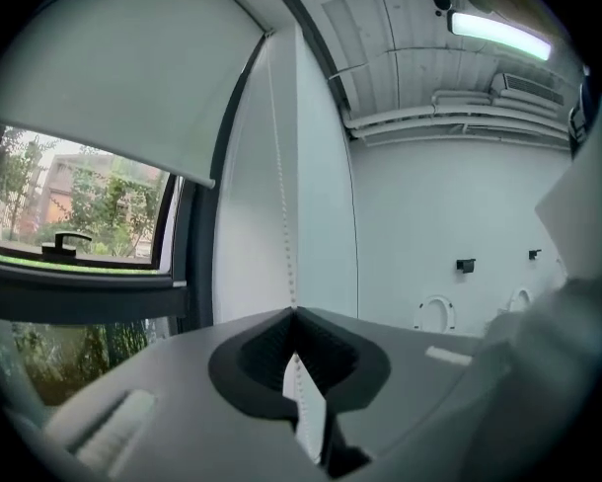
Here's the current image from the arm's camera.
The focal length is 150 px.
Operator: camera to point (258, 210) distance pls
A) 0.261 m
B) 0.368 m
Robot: A)
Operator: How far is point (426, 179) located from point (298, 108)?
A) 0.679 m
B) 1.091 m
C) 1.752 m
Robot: C)
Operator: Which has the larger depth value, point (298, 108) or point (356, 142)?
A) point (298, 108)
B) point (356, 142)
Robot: B)
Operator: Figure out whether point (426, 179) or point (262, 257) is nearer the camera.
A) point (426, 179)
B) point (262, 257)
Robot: B)
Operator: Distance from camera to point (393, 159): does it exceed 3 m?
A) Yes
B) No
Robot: B)
